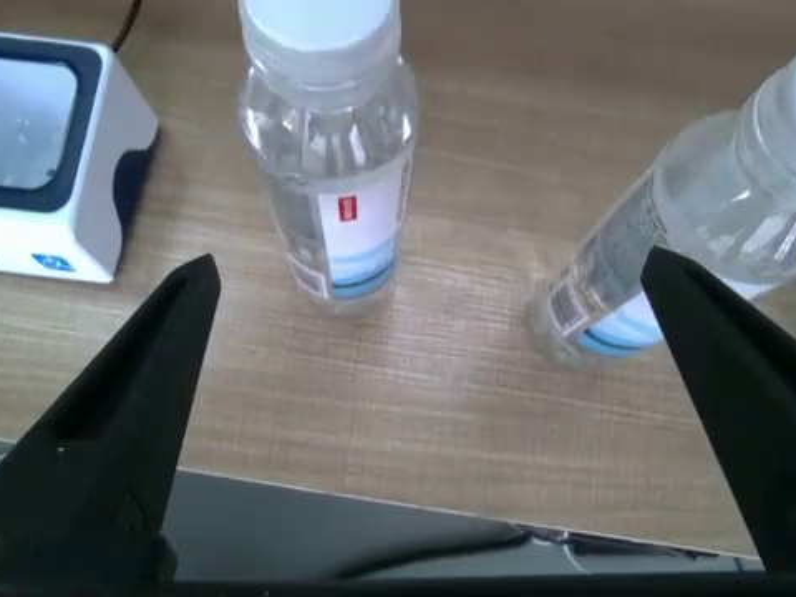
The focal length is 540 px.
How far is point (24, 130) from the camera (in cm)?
26.6
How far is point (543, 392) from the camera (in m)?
0.30
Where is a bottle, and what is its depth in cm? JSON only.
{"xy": [747, 198], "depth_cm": 14.8}
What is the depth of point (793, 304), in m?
0.32
